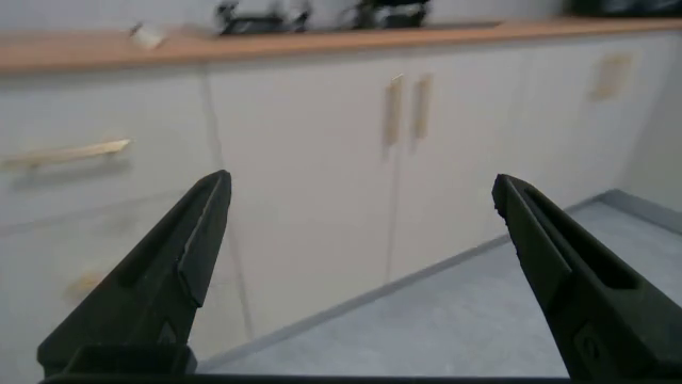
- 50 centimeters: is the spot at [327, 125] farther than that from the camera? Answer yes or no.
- Yes.
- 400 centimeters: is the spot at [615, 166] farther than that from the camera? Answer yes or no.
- No.
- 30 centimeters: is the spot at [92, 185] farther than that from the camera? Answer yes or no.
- Yes.
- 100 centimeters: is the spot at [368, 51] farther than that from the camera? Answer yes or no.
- No.
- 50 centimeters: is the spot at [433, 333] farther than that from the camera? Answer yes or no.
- Yes.
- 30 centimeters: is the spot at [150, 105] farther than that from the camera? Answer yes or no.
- Yes.
